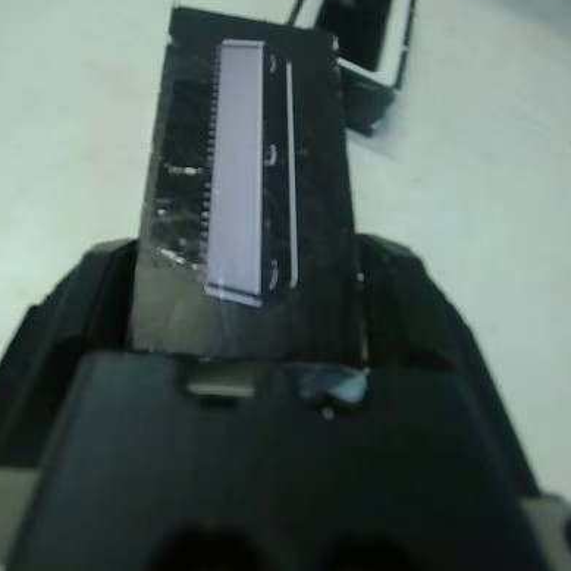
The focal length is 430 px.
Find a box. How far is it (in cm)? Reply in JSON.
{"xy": [247, 245], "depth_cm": 9.5}
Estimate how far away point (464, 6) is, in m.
0.268
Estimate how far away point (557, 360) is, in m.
0.165
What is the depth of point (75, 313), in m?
0.078
